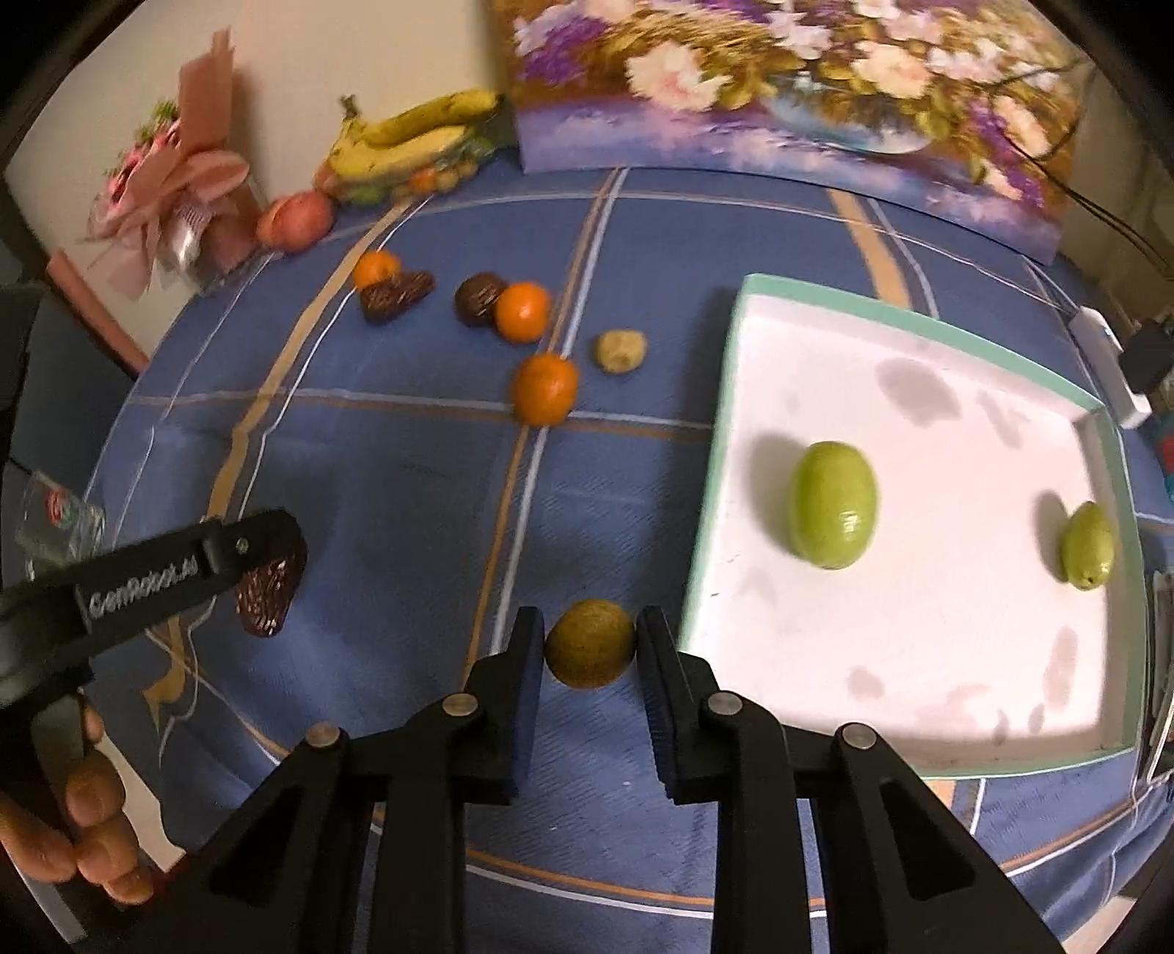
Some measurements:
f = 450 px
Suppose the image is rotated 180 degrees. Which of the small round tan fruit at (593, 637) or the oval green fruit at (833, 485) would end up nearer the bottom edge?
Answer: The oval green fruit
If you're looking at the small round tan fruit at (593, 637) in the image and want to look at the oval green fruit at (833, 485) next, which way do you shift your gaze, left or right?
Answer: Right
